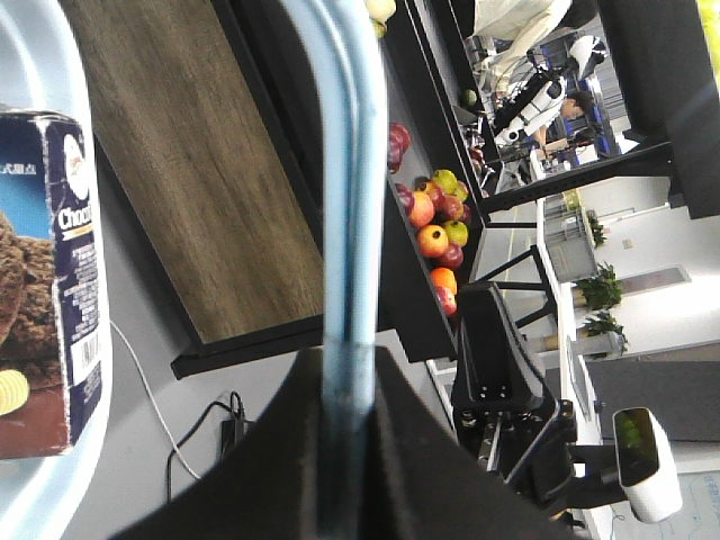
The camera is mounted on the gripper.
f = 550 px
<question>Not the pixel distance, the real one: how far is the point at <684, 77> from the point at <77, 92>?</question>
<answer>1208 mm.</answer>
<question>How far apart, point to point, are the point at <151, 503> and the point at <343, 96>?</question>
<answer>1403 mm.</answer>
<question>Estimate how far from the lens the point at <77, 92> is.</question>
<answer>229 mm.</answer>
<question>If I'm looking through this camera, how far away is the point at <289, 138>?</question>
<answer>1075 mm.</answer>
